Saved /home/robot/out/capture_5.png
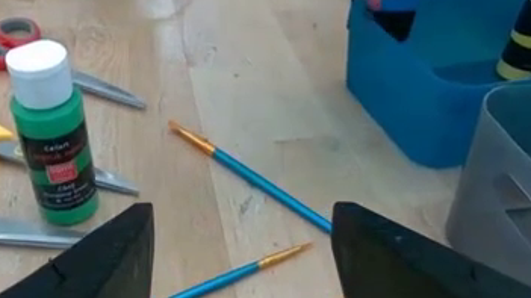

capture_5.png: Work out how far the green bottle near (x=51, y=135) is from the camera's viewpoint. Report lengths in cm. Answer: 22.9 cm.
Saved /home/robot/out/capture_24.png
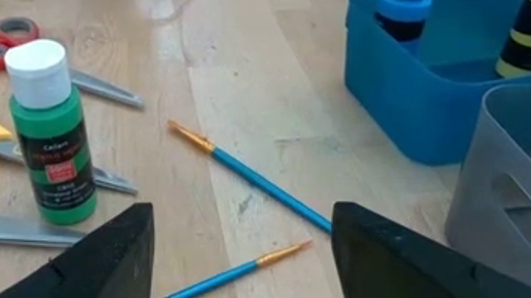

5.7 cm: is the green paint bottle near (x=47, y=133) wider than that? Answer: No.
